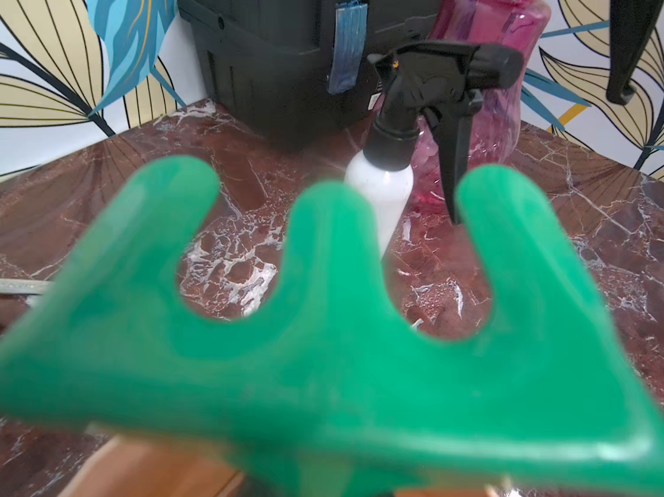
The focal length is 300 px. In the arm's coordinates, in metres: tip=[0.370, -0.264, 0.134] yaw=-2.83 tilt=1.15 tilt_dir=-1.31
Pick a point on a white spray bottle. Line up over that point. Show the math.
White spray bottle: pixel (381, 189)
Where the gripper would land: (291, 477)
Error right in the picture ≈ 0.048 m
Error up in the picture ≈ 0.139 m
Picture right, in the arm's axes = (cos(yaw), sin(yaw)) = (cos(-2.83), sin(-2.83)) = (-0.952, -0.307)
Picture up, in the arm's axes = (-sin(yaw), cos(yaw)) = (0.307, -0.952)
Move = error right × picture right + error up × picture up = 0.048 × (-0.952, -0.307) + 0.139 × (0.307, -0.952) = (-0.003, -0.147) m
New position = tip + move = (0.370, -0.264) + (-0.003, -0.147) = (0.367, -0.411) m
Length of the move = √((-0.003)² + (-0.147)²) = 0.147 m
Already lined up (within 0.02 m)? 0.147 ≥ 0.02, so no
